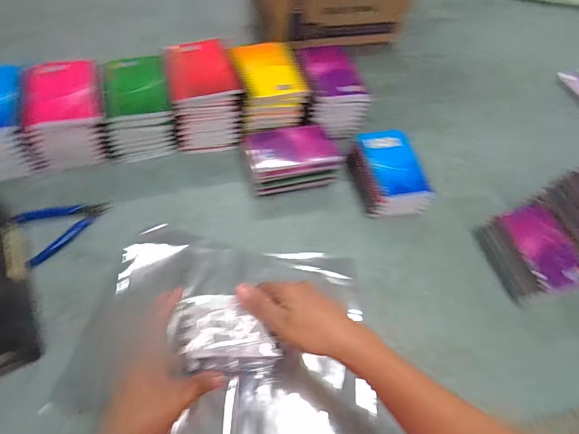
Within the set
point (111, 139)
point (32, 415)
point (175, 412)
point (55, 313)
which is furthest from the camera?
point (111, 139)

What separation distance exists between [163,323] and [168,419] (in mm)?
83

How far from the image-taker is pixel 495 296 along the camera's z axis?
1.731 feet

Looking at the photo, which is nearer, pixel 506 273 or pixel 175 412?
pixel 175 412

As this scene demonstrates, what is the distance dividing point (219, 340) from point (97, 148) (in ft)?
1.236

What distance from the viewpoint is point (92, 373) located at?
411mm

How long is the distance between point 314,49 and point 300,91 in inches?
4.00

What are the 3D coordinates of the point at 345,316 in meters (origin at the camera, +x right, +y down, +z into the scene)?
(0.052, 0.094, 0.330)

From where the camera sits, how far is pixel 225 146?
603mm

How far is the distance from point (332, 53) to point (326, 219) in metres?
0.293

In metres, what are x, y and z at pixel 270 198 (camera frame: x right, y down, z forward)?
(-0.033, -0.031, 0.574)

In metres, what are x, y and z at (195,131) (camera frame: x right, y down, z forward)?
(-0.157, -0.142, 0.568)

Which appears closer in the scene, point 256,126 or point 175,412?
point 175,412

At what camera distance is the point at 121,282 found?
1.480 ft

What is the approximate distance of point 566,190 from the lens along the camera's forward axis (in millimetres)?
548

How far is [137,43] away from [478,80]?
79.9cm

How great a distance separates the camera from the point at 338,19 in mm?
785

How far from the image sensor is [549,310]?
0.535 meters

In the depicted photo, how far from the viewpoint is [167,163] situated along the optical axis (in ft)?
1.935

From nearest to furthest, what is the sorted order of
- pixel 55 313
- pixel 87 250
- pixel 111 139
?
pixel 55 313
pixel 87 250
pixel 111 139

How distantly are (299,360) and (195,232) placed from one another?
0.244 m

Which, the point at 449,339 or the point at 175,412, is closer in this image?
the point at 175,412

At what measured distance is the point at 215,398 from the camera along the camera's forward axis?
1.367 feet
